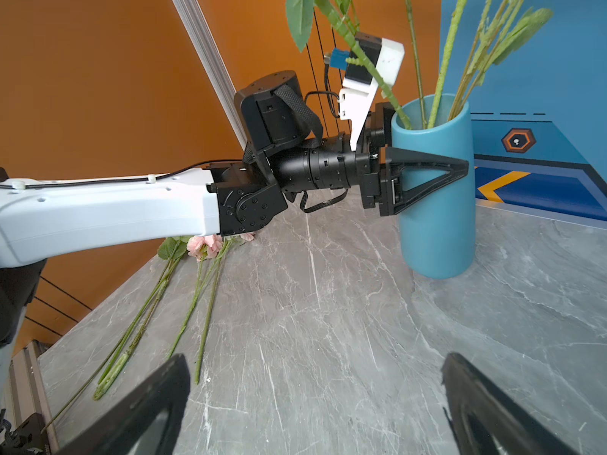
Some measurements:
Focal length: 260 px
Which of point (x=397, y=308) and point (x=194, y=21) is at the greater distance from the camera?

point (x=194, y=21)

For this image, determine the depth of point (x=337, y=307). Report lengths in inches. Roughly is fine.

17

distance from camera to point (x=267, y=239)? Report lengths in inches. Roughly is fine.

24

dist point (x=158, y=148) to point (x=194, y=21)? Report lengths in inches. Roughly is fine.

13

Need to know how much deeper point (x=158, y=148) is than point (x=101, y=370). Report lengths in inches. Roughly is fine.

8

